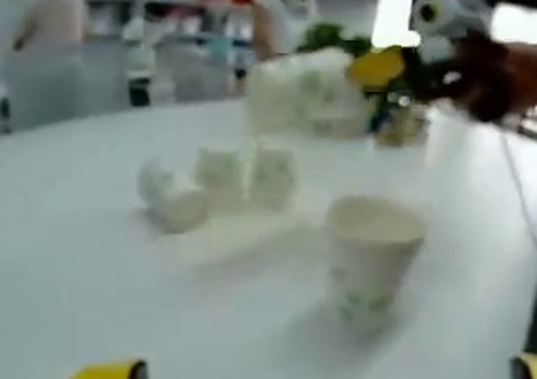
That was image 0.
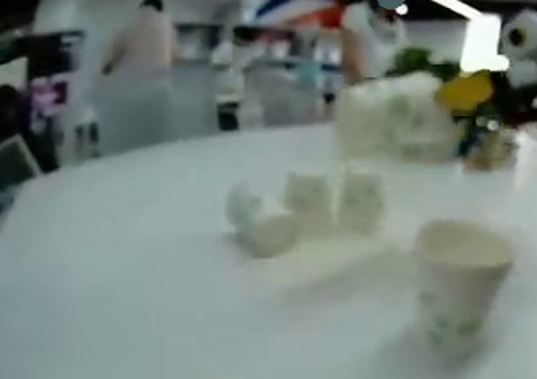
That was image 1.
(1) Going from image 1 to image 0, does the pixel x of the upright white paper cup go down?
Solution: Yes.
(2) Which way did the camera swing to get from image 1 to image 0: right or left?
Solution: Right.
